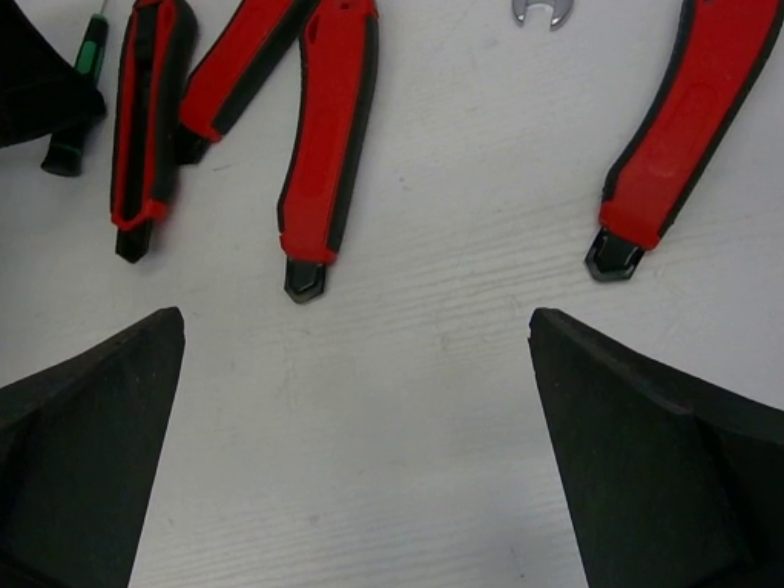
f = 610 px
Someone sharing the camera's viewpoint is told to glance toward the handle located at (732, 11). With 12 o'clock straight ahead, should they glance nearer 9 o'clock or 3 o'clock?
3 o'clock
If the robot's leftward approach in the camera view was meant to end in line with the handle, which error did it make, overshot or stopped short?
overshot
